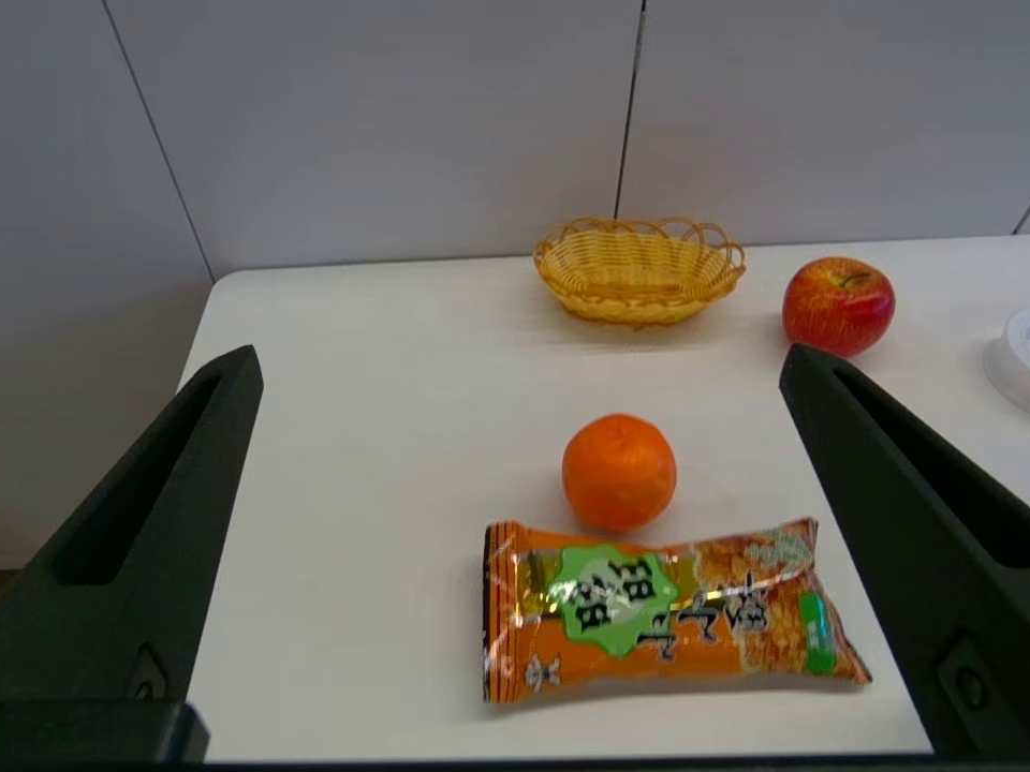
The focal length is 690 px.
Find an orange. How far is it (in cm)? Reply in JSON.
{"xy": [619, 457], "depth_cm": 43.8}
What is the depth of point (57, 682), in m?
0.063
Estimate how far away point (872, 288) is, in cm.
54.2
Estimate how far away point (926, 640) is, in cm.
8.4
